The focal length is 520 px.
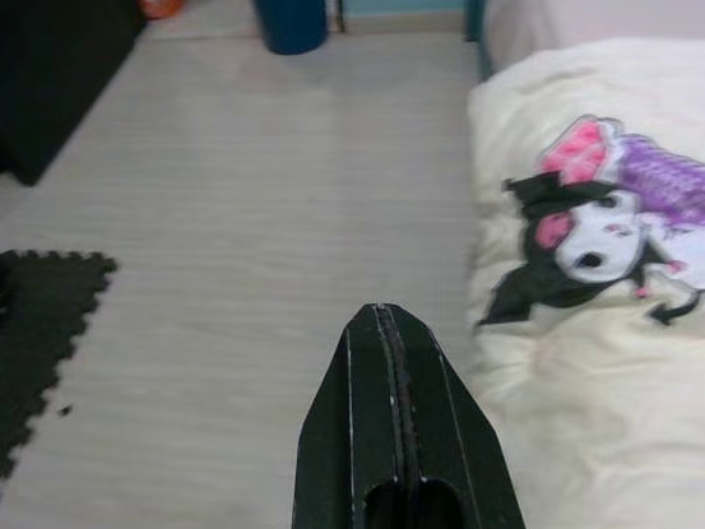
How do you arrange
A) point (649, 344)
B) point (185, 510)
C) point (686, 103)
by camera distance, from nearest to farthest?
point (649, 344) → point (686, 103) → point (185, 510)

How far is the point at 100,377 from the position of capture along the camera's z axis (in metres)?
0.925

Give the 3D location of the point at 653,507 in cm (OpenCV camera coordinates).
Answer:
(17.6, 14.3, 31.9)

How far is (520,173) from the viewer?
21.11 inches

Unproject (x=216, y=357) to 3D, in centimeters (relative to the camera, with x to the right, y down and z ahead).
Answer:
(-24.0, 16.4, 93.2)

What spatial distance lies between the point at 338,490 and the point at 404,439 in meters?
0.011

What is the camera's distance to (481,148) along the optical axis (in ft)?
2.003

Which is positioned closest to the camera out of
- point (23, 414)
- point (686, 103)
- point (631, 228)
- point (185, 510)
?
point (631, 228)

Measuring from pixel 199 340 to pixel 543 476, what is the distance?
71.4cm

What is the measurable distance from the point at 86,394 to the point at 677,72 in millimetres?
962

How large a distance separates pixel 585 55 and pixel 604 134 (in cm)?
13.1

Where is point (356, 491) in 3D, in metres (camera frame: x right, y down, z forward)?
(0.000, 0.028, 0.066)

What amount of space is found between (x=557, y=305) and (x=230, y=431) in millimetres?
597

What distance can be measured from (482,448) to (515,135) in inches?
21.37

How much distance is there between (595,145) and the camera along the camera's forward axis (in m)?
0.492

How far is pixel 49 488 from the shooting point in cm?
81.8

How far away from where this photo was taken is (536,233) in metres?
0.477

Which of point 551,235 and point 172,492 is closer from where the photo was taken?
point 551,235

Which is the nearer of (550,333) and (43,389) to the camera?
(550,333)

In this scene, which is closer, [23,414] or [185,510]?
[185,510]

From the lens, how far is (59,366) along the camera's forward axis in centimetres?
95.4

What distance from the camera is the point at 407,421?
0.247 ft

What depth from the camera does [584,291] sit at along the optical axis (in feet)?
1.382
